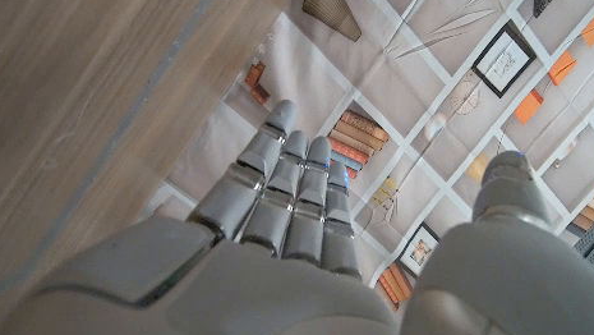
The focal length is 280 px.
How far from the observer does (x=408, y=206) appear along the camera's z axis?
61.7cm

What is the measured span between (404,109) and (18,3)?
0.557 metres

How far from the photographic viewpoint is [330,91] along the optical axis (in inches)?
22.62

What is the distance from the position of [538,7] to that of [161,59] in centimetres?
70.3

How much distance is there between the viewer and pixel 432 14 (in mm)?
556

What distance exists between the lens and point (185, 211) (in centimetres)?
59.3

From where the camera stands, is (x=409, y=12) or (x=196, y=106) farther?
(x=409, y=12)

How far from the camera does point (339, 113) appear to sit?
581mm

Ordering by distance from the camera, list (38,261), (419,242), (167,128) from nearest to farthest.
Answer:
(38,261) < (167,128) < (419,242)

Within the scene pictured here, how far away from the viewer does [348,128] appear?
586 mm

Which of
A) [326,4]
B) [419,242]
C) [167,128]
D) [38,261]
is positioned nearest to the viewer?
[38,261]

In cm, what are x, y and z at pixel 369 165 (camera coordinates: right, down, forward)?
(15.9, -0.3, 60.0)

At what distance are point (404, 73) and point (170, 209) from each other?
20.94 inches

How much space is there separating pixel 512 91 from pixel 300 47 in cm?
45.8

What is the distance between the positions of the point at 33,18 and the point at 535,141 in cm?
79.8

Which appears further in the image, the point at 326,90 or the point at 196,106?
the point at 326,90

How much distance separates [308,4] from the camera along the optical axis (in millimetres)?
552

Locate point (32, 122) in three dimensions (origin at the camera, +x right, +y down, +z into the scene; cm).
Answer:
(-16.8, -2.6, 20.5)

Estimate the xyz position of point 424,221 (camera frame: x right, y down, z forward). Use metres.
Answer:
(0.298, 0.117, 0.624)

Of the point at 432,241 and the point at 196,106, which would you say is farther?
the point at 432,241

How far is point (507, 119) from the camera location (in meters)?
0.587

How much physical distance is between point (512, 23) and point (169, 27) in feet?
2.103

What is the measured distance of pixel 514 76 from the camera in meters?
0.573
